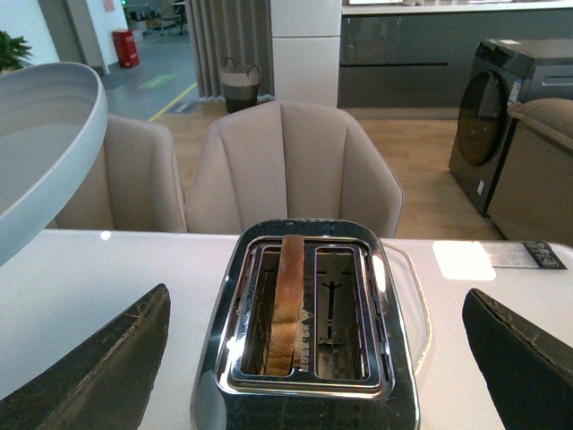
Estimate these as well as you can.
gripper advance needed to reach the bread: 112 millimeters
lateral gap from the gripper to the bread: Left: 8 millimeters
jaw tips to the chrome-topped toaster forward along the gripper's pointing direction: 65 millimeters
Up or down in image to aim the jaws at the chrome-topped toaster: Down
